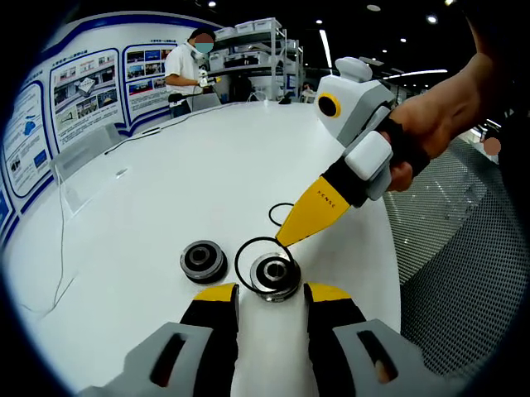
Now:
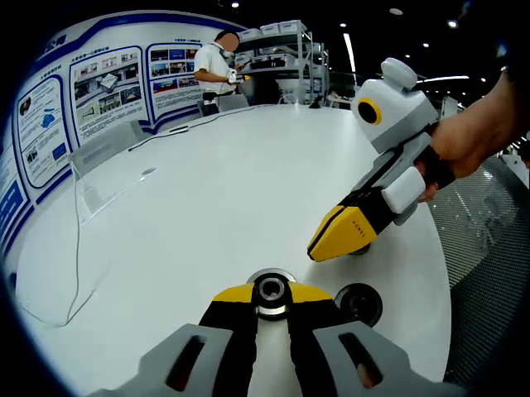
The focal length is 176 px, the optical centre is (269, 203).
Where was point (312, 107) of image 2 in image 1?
[282, 103]
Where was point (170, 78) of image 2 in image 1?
[145, 79]
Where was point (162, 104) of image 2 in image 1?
[137, 106]
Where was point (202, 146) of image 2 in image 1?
[169, 146]
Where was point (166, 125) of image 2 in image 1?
[141, 126]
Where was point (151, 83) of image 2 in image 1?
[127, 85]
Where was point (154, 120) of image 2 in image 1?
[130, 122]
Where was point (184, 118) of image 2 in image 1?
[158, 119]
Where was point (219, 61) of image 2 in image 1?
[190, 64]
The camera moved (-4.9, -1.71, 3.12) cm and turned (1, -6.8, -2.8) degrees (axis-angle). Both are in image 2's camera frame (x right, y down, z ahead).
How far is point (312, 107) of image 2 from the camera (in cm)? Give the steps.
Same point in image 1: (282, 103)
Lens distortion: too large to triangulate
Depth ≈ 118.6 cm
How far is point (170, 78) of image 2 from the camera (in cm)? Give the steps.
Same point in image 1: (145, 79)
Lens distortion: too large to triangulate
Depth ≈ 156.2 cm
